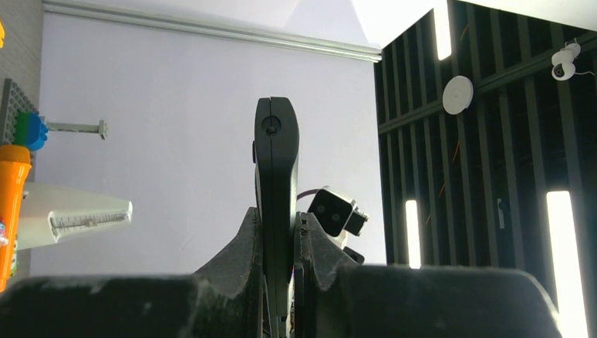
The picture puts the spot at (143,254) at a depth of 0.795 m.
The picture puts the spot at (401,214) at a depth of 2.781 m.
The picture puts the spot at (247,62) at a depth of 0.961 m.
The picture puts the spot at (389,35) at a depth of 1.029 m.
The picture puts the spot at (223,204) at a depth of 0.884 m.
